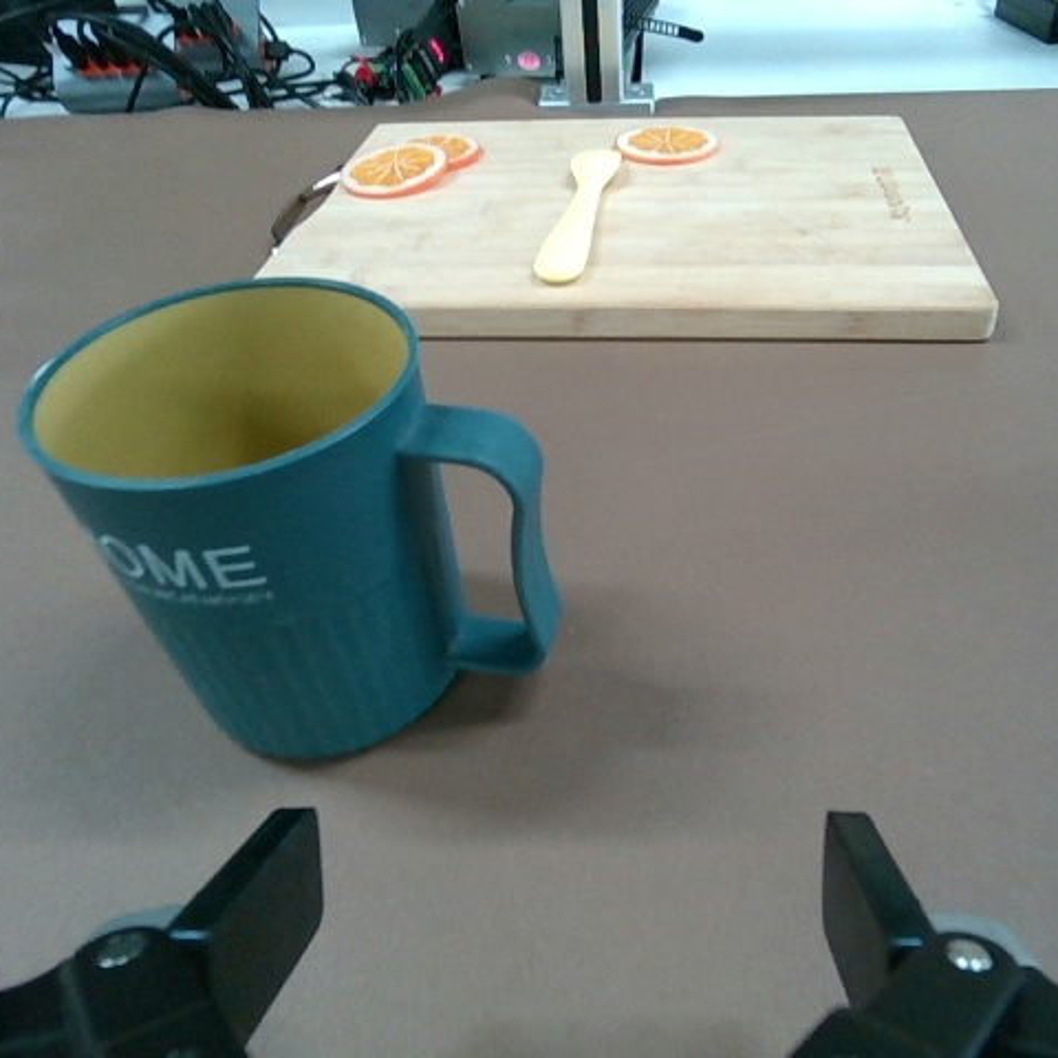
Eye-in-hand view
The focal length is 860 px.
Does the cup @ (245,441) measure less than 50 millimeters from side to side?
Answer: nope
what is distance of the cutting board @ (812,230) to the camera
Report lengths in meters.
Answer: 0.408 meters
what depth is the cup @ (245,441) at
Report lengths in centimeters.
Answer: 23.7 centimeters
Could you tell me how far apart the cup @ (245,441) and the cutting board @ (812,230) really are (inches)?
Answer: 11.3 inches
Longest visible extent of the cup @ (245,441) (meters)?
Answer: 0.120 meters
